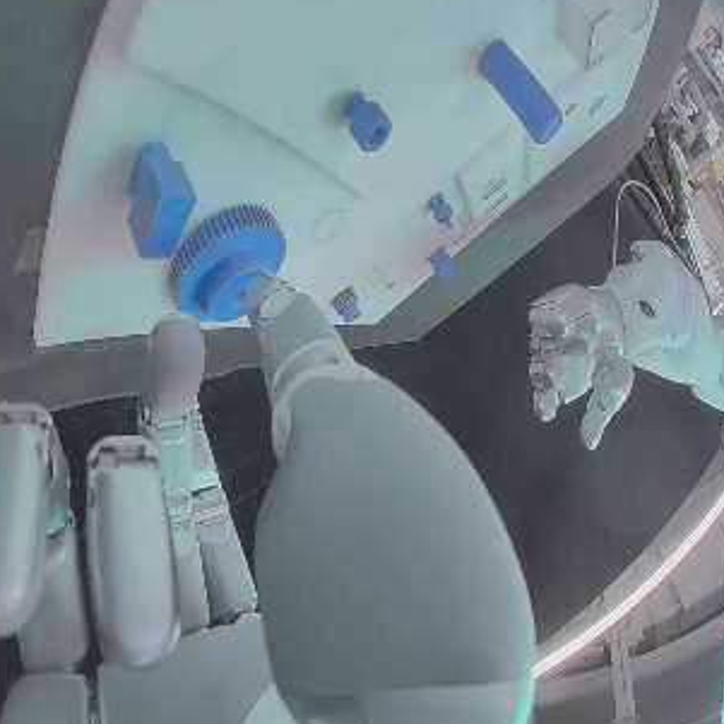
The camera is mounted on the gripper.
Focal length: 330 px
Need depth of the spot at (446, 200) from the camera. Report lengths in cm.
25.6 cm
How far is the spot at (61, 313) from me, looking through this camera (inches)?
3.9 in
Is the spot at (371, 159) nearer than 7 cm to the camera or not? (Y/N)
N
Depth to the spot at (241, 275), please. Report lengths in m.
0.132 m
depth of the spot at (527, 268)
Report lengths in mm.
759 mm
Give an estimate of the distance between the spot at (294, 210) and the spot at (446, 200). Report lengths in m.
0.147 m
